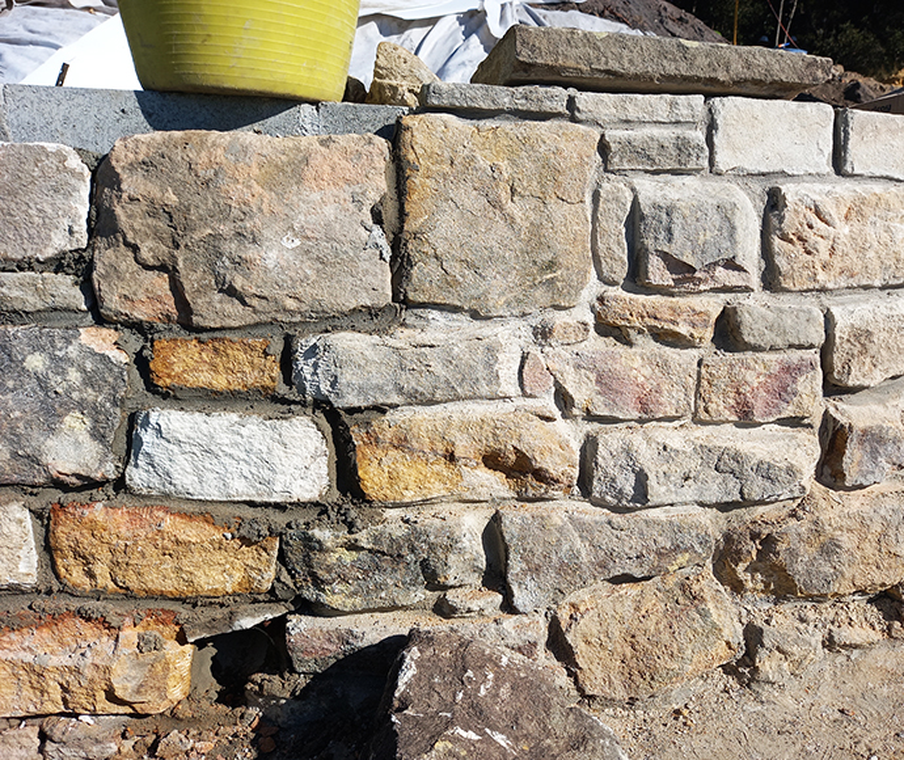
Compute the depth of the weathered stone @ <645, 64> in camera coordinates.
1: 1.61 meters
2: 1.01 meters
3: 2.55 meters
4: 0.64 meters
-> 1
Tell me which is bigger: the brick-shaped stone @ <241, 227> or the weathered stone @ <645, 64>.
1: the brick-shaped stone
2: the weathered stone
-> 2
